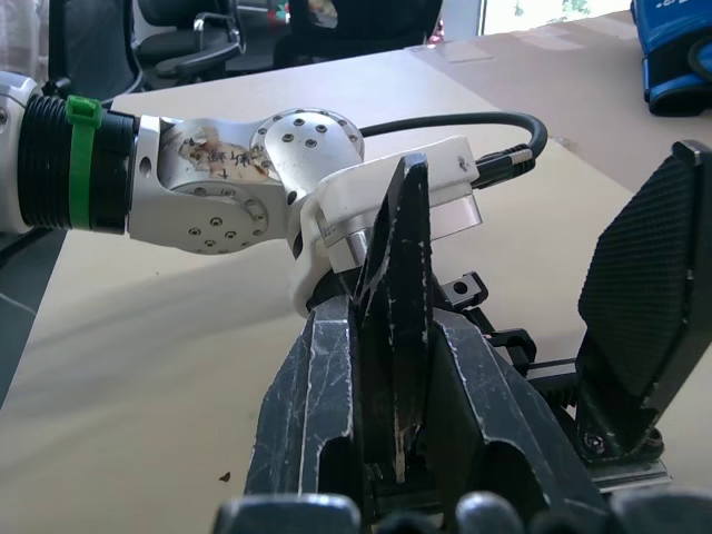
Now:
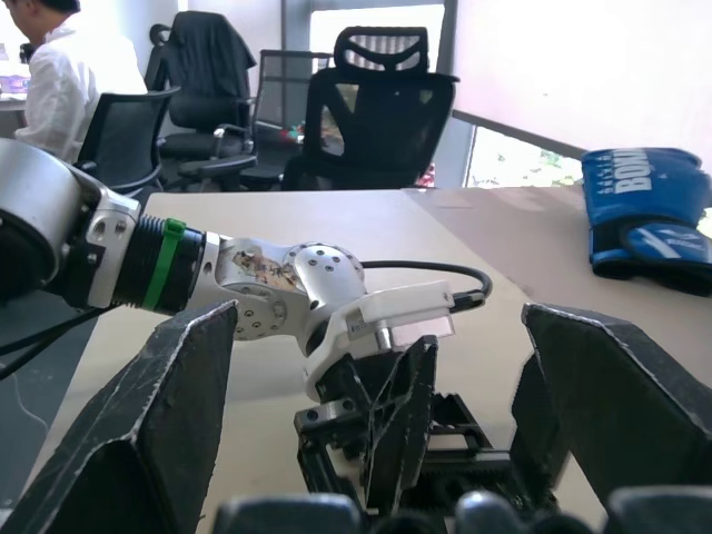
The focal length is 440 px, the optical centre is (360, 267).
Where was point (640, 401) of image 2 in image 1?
on the gripper
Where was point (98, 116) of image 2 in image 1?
[55, 20]
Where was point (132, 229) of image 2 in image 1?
[21, 118]
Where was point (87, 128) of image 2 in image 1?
[47, 38]
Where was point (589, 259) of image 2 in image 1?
[644, 97]
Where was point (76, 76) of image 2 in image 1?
out of view
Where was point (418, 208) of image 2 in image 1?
[427, 67]
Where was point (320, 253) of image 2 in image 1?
[299, 122]
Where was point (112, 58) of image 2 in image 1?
out of view
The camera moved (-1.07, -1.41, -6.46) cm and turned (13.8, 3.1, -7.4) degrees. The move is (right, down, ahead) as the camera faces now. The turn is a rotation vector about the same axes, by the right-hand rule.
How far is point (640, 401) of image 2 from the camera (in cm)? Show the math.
Match in image 1: it moves with the camera, so can't triangulate
Estimated depth ≈ 6.7 cm
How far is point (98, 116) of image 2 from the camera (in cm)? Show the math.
Match in image 1: (55, 20)
Lens distortion: too large to triangulate
Estimated depth ≈ 128.4 cm
